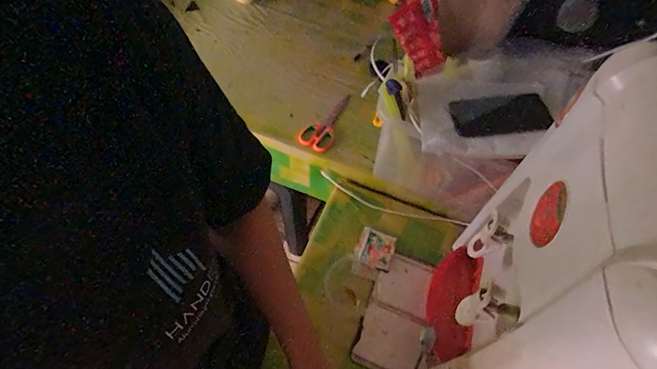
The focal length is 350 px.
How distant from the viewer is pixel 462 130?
1.885 feet

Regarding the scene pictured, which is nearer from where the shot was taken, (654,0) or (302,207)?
(654,0)

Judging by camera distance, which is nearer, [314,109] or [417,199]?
[417,199]

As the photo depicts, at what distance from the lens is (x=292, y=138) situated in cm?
80.6

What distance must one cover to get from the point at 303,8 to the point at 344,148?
515 mm

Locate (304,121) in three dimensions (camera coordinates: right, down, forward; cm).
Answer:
(-5.7, -15.0, 84.3)

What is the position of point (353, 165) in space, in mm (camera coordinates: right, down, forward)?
(55, -41, 793)

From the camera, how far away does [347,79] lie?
91.1 cm

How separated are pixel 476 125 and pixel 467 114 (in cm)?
2.6

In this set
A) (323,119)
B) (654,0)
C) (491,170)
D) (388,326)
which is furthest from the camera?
(323,119)

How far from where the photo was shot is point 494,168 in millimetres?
533

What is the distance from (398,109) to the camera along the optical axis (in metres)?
0.581

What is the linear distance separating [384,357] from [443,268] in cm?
19.5

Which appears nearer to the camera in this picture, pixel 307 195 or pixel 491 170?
pixel 491 170

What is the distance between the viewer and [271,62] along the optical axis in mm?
948

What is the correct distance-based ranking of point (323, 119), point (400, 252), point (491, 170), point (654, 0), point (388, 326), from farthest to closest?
point (323, 119) → point (400, 252) → point (388, 326) → point (491, 170) → point (654, 0)

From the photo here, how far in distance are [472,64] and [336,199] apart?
1.203ft

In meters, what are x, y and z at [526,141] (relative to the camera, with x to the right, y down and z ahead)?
(0.304, -0.066, 0.543)

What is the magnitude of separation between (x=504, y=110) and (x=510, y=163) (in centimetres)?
9.0

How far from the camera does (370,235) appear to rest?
0.716m

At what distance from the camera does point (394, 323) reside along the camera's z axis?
24.44 inches

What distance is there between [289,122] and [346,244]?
0.321 meters

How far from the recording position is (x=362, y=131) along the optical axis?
0.825 metres
